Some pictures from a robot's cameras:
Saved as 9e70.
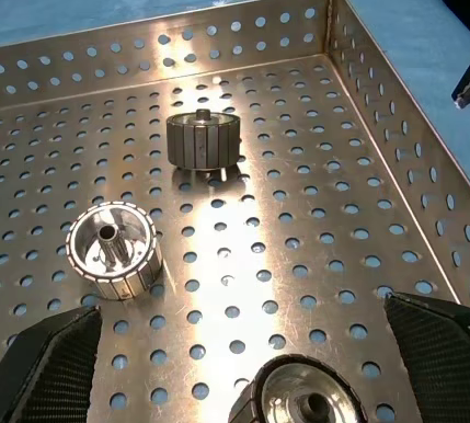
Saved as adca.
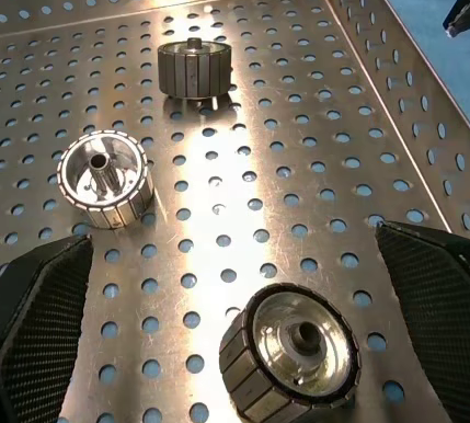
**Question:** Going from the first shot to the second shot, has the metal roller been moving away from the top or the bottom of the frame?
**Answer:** the bottom

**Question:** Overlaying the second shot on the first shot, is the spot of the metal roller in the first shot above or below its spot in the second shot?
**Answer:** below

